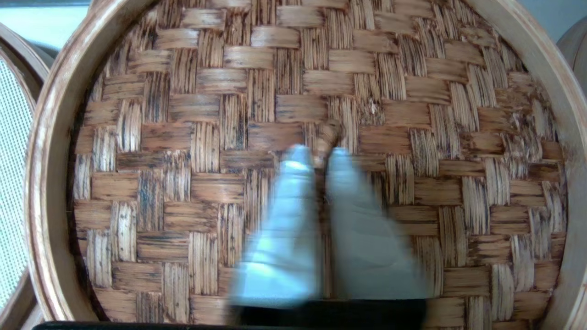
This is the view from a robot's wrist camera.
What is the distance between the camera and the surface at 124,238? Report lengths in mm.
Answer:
About 128 millimetres from the camera.
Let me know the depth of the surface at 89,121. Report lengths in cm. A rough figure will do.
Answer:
I'd estimate 13 centimetres.
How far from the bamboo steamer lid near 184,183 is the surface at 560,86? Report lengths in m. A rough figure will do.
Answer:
0.18 metres or so.
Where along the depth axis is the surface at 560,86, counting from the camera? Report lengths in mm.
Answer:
138 millimetres or so.
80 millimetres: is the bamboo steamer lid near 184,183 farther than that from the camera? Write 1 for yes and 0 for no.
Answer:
1
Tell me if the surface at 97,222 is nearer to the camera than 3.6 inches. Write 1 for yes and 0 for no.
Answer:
0
